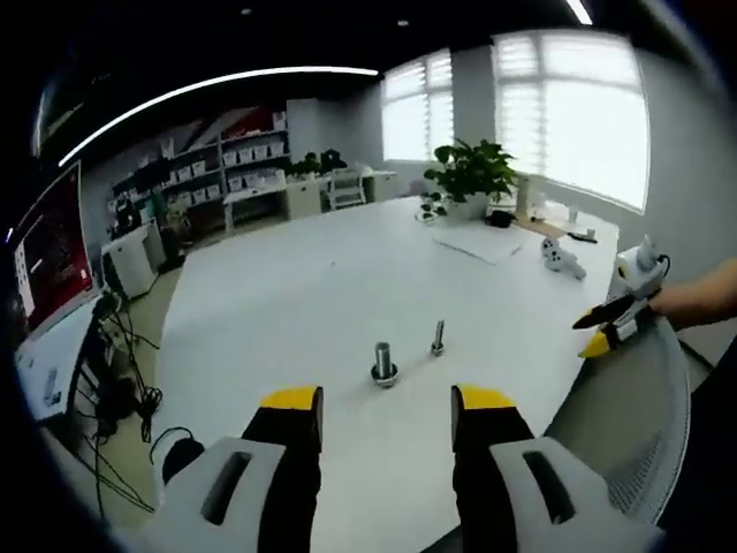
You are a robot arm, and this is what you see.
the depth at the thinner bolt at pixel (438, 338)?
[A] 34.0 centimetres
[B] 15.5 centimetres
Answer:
A
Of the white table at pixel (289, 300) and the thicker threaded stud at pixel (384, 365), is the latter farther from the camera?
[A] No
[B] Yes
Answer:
A
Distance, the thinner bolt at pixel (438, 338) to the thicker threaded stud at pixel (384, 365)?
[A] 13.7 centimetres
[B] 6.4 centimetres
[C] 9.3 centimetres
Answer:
C
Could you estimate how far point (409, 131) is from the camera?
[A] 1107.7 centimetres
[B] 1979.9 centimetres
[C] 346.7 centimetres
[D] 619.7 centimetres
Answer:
C
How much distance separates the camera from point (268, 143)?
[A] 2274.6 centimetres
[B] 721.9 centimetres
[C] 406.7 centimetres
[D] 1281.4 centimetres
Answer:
C
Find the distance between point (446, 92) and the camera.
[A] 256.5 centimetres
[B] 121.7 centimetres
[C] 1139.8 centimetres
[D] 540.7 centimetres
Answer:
A
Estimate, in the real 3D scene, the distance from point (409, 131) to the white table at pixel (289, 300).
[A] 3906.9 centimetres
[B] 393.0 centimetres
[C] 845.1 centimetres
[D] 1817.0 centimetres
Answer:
B
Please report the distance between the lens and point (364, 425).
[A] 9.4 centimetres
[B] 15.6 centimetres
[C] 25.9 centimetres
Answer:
C
